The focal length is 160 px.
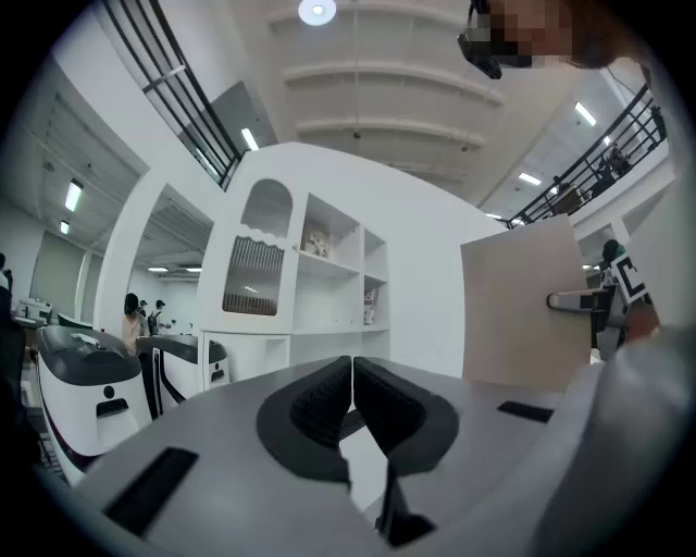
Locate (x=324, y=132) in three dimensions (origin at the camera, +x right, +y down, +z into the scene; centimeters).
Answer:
(-69.1, -395.9, 363.7)

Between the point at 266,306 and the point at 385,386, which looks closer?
the point at 385,386

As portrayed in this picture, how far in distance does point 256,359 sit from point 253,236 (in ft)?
3.785

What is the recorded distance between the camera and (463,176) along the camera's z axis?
4.572m

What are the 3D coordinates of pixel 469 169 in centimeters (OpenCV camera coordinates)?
(402.0, -360.7, 422.9)

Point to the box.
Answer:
(522,305)

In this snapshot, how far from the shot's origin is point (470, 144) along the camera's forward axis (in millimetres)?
3414

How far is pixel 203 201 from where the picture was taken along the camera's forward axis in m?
1.241

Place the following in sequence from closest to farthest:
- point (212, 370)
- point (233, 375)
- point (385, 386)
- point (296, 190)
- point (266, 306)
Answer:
point (385, 386) → point (266, 306) → point (296, 190) → point (212, 370) → point (233, 375)

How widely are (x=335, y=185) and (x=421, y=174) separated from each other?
492.2cm

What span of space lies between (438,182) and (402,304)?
5.978m

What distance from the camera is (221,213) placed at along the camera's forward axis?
446 millimetres

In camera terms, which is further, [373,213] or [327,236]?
[373,213]

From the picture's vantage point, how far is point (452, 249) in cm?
135.4

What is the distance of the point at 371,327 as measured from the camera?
0.888m

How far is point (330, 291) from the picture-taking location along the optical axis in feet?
3.373

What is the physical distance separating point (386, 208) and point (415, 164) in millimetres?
4627

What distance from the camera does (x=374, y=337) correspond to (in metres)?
1.098
